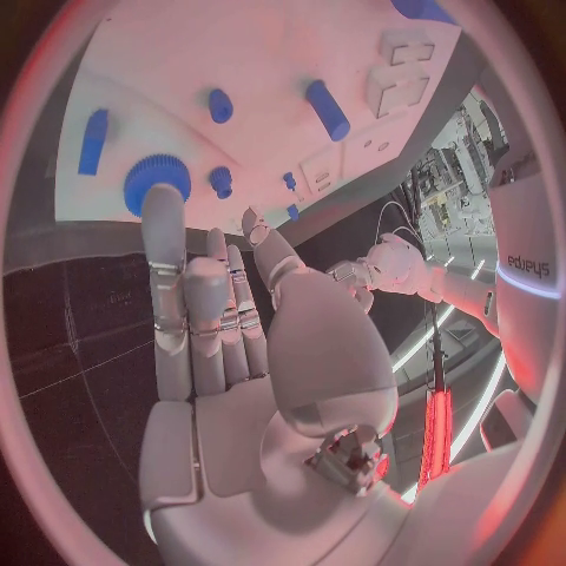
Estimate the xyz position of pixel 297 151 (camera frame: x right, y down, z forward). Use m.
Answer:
(0.023, -0.125, 0.163)

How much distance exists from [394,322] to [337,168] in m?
1.365

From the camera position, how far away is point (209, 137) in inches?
3.53

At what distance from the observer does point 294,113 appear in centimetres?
10.1

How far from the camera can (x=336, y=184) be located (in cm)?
29.2

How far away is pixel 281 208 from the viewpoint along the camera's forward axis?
0.994 feet

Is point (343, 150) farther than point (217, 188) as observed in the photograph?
Yes

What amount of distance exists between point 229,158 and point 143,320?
672 mm

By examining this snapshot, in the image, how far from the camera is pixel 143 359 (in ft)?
1.543

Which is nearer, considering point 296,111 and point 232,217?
point 296,111

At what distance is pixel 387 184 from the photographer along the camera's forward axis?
44.5 centimetres

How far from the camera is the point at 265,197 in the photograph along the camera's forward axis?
0.238m

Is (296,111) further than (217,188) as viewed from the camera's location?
No

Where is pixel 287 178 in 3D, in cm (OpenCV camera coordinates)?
(1.2, -11.7, 20.5)

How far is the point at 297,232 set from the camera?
557 millimetres

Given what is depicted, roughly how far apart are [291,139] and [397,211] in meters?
0.857

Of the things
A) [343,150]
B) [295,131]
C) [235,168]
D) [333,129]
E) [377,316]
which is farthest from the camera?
[377,316]

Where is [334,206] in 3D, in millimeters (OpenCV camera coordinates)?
(174, -190, 456)

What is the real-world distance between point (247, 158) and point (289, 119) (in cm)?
4.8

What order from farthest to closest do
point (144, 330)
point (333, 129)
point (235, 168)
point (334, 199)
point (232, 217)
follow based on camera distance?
point (144, 330) → point (334, 199) → point (232, 217) → point (235, 168) → point (333, 129)

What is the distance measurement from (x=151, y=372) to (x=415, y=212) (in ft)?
4.435

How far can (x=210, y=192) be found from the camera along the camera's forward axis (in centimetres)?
16.4

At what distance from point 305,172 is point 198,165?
0.484 ft
